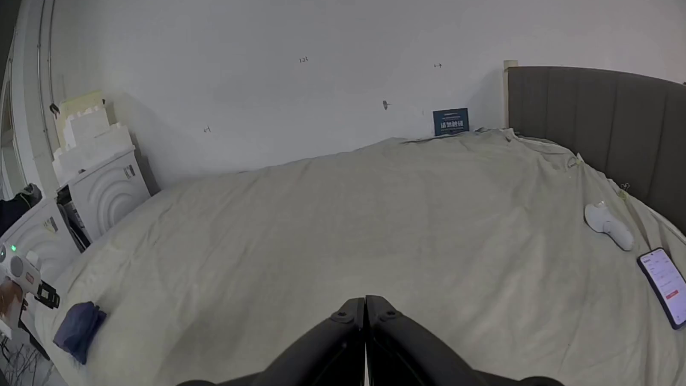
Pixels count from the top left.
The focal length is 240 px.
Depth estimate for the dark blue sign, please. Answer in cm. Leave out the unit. 110.0
